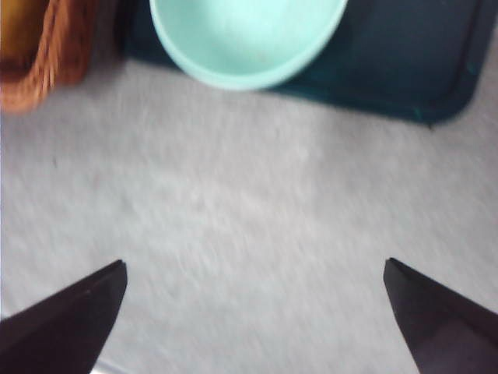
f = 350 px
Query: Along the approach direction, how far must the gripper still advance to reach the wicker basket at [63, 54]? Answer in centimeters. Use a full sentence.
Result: Projected onto the approach axis, the distance from the fingertips to the wicker basket at [63, 54] comes to 15.1 cm.
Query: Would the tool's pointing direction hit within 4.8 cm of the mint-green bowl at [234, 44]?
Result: No
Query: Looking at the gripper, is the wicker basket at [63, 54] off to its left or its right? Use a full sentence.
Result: Relative to the gripper, the wicker basket at [63, 54] is on the left.
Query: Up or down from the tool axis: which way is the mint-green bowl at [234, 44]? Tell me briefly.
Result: Move the gripper up.
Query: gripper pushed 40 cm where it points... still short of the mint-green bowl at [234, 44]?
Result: No
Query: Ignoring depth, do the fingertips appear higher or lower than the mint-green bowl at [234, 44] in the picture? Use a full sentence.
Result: In the picture, the fingertips appear lower than the mint-green bowl at [234, 44].
